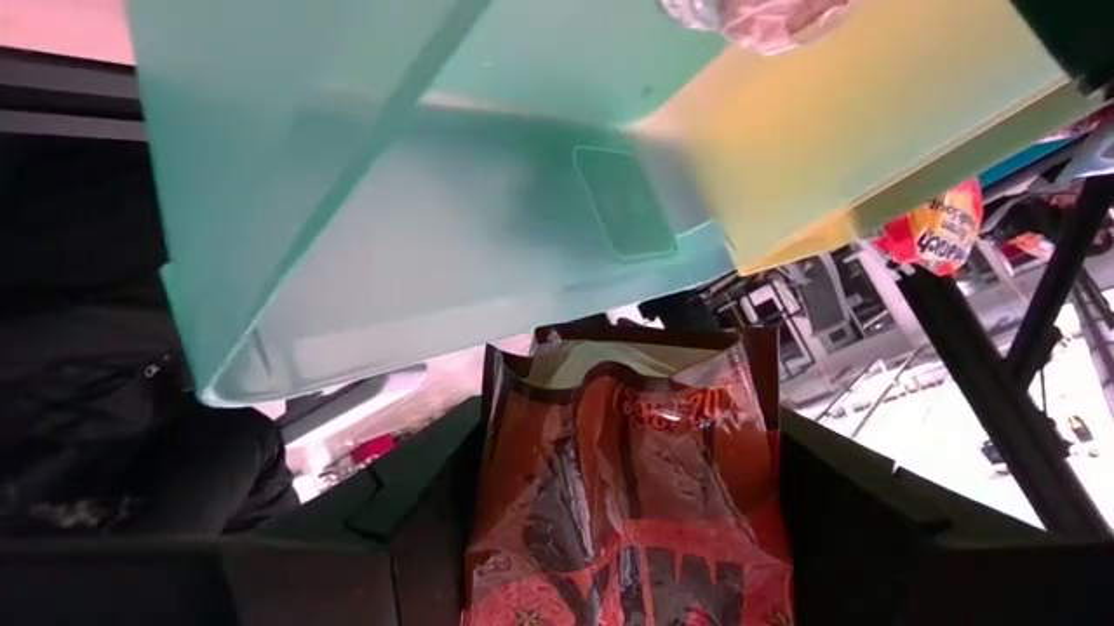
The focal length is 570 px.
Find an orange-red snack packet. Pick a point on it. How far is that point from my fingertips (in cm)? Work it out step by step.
Where the fingertips would meet: at (614, 417), depth ≈ 11.0 cm
Orange-red snack packet: at (629, 477), depth ≈ 7.9 cm
Ahead = object depth - fingertip depth = 7.9 - 11.0 = -3.1 cm
Right of the fingertips ≈ -0.1 cm
Down from the fingertips ≈ 0.3 cm
Straight-line distance = √(ahead² + right² + down²) = √((-3.1)² + (-0.1)² + 0.3²) = 3.1 cm
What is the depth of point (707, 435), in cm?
7.9
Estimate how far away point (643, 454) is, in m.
0.080
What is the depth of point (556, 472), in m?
0.079
